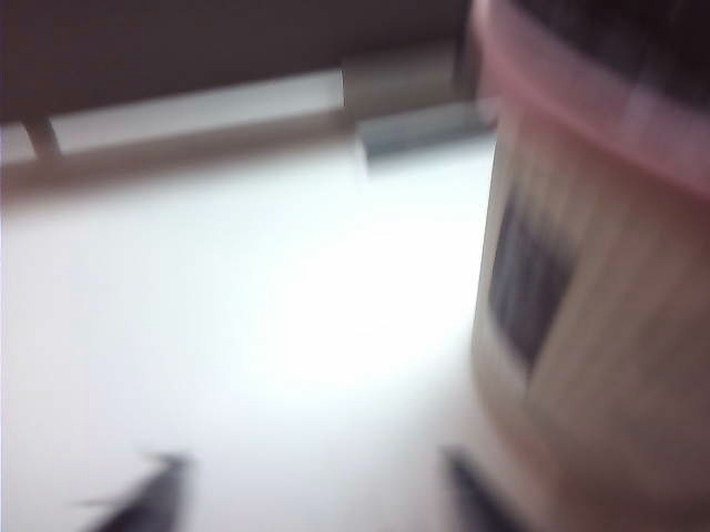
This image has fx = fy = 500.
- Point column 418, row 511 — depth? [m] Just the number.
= 0.291
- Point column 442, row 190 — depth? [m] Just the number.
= 0.465
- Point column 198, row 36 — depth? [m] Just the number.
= 0.468
